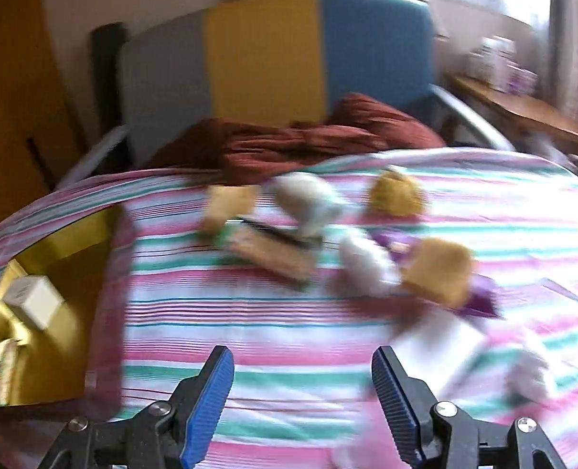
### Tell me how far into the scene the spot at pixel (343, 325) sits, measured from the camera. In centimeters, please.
around 25.3cm

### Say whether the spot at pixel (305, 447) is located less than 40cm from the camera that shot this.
yes

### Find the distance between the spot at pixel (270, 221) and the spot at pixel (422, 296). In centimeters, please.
around 20.8cm

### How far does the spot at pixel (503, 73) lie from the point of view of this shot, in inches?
around 31.9in

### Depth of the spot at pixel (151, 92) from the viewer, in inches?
around 35.8in

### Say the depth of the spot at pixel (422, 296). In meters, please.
around 0.236m

